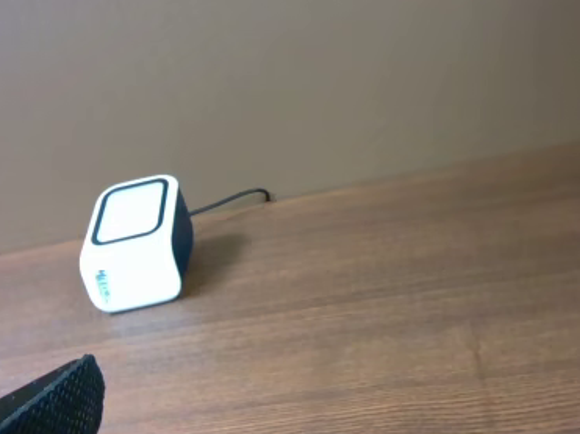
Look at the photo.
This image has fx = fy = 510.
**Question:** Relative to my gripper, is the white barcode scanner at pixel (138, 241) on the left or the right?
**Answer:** Going by the photo, left.

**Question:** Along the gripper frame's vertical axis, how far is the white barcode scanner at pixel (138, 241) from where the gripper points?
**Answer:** It's 6.1 in down.

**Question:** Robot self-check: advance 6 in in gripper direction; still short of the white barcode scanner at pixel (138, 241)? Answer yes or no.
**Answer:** yes

